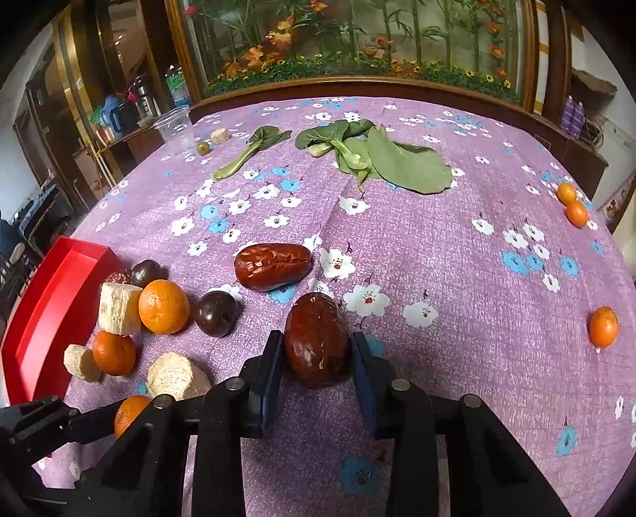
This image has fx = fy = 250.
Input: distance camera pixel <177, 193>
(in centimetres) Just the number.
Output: 26.6
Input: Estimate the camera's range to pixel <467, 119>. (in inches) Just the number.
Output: 13.8
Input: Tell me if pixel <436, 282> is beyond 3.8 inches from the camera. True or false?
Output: true
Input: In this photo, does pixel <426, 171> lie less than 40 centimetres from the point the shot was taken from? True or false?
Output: true
